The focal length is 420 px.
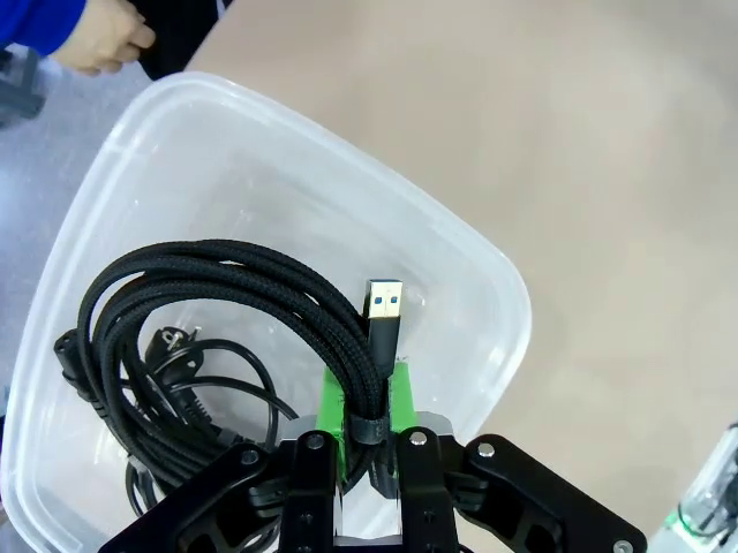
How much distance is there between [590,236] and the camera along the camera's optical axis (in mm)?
279

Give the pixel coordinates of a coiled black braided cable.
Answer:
(232, 288)

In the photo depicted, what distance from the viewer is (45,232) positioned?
3.819 ft

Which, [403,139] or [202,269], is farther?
[403,139]

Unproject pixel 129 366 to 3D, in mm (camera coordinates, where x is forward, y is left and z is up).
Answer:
(154, 99, -34)

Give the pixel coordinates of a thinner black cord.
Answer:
(185, 351)

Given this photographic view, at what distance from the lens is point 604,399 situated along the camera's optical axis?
294 millimetres

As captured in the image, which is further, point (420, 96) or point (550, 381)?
point (550, 381)

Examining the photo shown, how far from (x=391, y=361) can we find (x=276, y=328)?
6.20 inches

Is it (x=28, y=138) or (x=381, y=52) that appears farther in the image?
(x=28, y=138)

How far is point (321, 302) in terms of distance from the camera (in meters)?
0.125

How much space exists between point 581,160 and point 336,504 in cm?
28.9

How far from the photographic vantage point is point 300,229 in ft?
0.884

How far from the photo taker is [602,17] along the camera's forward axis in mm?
258

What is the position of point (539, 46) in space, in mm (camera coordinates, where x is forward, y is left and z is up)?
(263, -131, 183)

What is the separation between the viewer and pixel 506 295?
17.0cm

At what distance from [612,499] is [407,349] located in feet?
0.832

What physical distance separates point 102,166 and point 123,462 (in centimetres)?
24.7

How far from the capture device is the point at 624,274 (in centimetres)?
28.2
